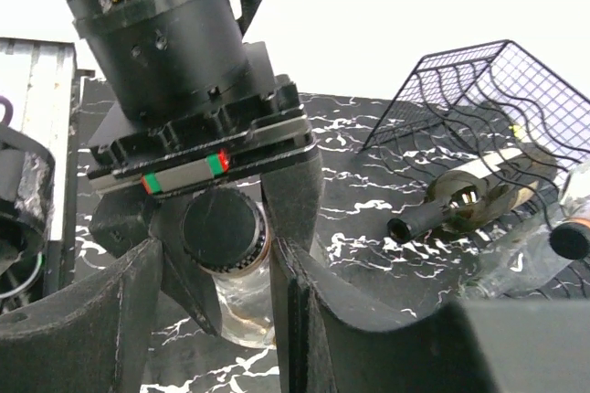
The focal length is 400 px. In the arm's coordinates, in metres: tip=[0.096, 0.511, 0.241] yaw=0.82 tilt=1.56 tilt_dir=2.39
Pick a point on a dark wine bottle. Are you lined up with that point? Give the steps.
Dark wine bottle: pixel (471, 195)
Going straight down, the gripper lands at: (216, 246)
Error right in the image ~ 0.315 m
Error up in the image ~ 0.200 m
Image right, in the arm's axes = (cos(yaw), sin(yaw)) = (cos(0.82), sin(0.82)) = (0.682, 0.731)
Image up, in the arm's axes = (-sin(yaw), cos(yaw)) = (-0.731, 0.682)
Move = error right * image right + error up * image up = 0.315 * (0.682, 0.731) + 0.200 * (-0.731, 0.682) = (0.069, 0.367) m
Target = tip + move = (0.096, 0.511) + (0.069, 0.367) = (0.165, 0.878) m
Distance to move = sqrt(0.069**2 + 0.367**2) = 0.373 m
Lined up (within 0.02 m)? 0.373 >= 0.02, so no
